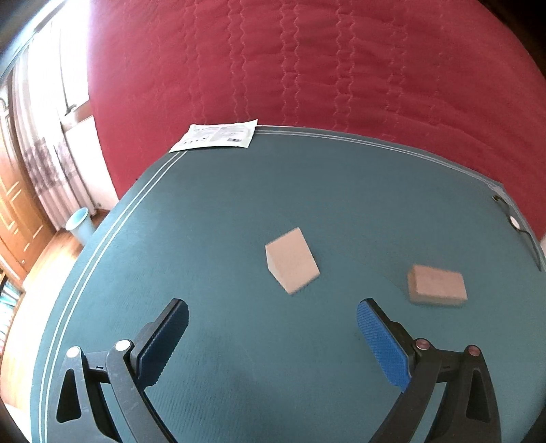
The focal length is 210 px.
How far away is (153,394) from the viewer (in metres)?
0.096

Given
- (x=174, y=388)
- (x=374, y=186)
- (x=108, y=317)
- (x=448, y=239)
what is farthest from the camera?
(x=374, y=186)

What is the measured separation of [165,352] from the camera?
0.077 meters

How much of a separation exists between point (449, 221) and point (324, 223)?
0.169m

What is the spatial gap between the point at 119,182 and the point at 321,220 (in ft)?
2.280

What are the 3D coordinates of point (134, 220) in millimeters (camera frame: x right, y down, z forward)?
(-163, -22, 208)

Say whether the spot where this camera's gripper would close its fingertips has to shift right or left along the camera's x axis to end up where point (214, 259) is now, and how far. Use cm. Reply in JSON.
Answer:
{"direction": "left", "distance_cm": 4.9}

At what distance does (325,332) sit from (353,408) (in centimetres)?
5.7

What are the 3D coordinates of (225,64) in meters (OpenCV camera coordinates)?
(-0.093, -0.335, 0.294)

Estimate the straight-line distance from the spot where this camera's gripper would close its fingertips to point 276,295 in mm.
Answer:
18

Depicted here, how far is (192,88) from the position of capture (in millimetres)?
334

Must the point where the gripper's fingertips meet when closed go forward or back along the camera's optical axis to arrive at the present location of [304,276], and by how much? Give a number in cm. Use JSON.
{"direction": "forward", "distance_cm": 2.1}

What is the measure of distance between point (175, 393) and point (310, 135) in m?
0.389

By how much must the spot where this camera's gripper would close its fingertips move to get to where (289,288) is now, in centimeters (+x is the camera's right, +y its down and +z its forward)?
(1.1, 0.0, 1.8)

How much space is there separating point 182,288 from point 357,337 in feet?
0.438

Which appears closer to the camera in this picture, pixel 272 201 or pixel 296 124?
pixel 272 201

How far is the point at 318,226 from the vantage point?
191 millimetres

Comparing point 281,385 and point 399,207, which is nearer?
point 281,385

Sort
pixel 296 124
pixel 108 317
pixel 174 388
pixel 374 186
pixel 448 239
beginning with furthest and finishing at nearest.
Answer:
pixel 296 124 → pixel 374 186 → pixel 448 239 → pixel 108 317 → pixel 174 388

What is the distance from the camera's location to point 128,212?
0.217m

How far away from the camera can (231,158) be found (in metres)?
0.283

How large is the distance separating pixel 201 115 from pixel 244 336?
17.11 inches

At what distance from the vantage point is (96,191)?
3.916 ft

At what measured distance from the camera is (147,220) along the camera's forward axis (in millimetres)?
206

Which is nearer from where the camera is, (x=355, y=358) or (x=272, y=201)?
(x=355, y=358)

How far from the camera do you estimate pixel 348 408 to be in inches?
3.63

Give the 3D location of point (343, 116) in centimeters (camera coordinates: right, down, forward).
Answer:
(12.9, -23.2, 33.5)
